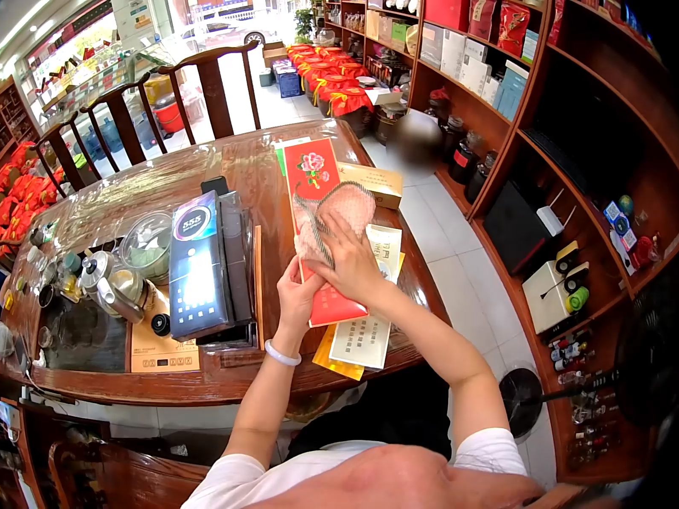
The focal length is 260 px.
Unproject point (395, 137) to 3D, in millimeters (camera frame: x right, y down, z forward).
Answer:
(423, -842, 1735)

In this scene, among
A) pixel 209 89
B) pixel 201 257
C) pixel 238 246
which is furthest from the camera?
pixel 209 89

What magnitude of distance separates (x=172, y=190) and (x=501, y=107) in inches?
57.49

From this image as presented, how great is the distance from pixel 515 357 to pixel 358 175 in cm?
122.6

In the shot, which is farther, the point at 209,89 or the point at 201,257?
the point at 209,89

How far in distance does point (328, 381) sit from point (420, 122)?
5.621ft

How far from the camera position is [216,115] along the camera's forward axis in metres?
1.03

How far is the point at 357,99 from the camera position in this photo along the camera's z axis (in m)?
1.59

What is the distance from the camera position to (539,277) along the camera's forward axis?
1050 millimetres

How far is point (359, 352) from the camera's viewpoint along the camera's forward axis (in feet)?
1.26

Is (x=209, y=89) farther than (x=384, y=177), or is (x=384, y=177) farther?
(x=209, y=89)

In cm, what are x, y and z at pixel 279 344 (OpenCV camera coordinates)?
(-8.9, 13.7, 37.1)

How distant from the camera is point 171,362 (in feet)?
1.42

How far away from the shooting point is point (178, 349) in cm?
45.0

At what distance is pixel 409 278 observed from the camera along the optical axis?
0.55 metres

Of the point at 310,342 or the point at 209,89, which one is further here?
the point at 209,89

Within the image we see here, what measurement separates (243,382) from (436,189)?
160.7 cm

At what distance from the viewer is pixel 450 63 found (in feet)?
3.71

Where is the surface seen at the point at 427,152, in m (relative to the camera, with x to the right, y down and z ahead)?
(0.624, -0.699, 1.638)

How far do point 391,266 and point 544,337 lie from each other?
1.23m

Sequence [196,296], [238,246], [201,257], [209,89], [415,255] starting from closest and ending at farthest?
[196,296] < [201,257] < [238,246] < [415,255] < [209,89]

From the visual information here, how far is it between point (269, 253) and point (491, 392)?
1.626 feet

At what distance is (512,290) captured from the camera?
3.910ft
